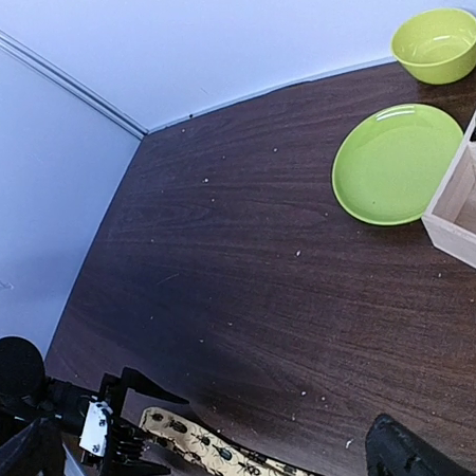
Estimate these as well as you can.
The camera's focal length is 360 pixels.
Aiming the tool tip at the green plate at pixel x=390, y=164 without moving forward requires 18.8 cm right and 3.7 cm up.
Counting only the direction the gripper points, the green plate at pixel x=390, y=164 is ahead of the jaw tips by 27.9 cm.
